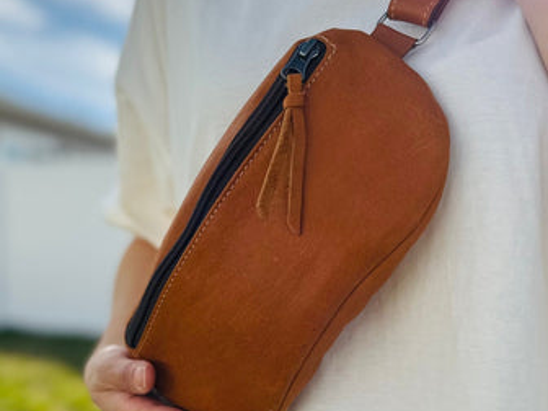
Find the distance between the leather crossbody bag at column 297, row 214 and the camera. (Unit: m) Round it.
0.66m
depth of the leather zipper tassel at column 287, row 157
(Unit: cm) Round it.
67cm
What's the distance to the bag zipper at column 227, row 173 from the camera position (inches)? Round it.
27in
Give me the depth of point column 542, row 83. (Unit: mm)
675mm
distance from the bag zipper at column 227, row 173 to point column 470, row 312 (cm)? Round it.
17cm
